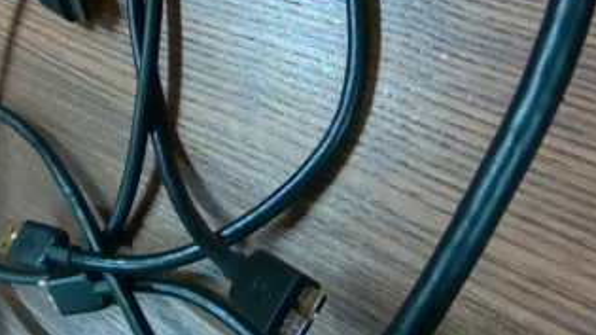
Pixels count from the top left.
I want to know how far pixel (99, 317) is from the camera. I need it in cm. Number only.
20.5
12 cm — is pixel (316, 120) closer than that to the camera?
no
does pixel (364, 320) exceed 7.1 cm in distance from the camera
yes
Tell me which of pixel (513, 82) and pixel (112, 14) is more distant from the lens.
pixel (112, 14)
How far into the scene is pixel (411, 16), counting from the camera? I need it in cm. Number only.
16.0
